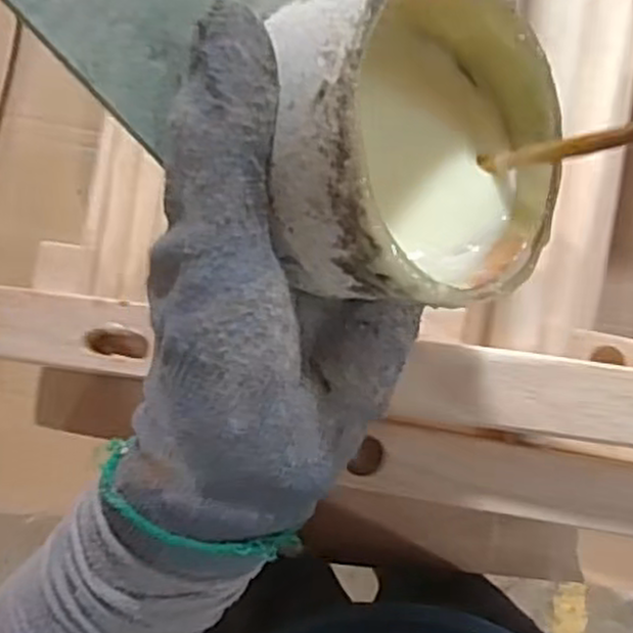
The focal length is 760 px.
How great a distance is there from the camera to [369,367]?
228mm

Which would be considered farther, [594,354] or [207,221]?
[594,354]

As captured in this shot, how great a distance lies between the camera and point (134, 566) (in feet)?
0.76

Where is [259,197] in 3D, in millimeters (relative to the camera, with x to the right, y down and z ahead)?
(-13, -27, 190)

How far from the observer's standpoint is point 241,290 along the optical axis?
0.19 metres

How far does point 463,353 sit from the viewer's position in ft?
0.95

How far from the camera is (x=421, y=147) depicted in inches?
8.96

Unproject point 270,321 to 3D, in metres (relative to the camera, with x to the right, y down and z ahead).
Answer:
(-0.011, 0.002, 0.195)

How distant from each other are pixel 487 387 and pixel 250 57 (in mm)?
156

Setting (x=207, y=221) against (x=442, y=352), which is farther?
(x=442, y=352)

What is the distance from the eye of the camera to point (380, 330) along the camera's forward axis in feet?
0.77

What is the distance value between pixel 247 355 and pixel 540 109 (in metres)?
0.11

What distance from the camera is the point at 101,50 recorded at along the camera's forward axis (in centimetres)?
18.7

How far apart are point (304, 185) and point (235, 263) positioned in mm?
25

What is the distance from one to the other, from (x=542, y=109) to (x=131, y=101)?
0.358 feet

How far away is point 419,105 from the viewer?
0.751ft

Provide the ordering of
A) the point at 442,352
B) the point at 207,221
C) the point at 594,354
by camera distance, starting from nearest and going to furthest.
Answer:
the point at 207,221
the point at 442,352
the point at 594,354

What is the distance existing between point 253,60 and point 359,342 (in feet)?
0.28

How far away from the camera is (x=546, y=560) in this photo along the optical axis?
604mm

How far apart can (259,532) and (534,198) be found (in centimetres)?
12.6

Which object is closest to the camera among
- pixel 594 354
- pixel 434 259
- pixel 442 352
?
pixel 434 259

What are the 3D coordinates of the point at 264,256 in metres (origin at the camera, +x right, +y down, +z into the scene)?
(-0.012, -0.014, 0.195)
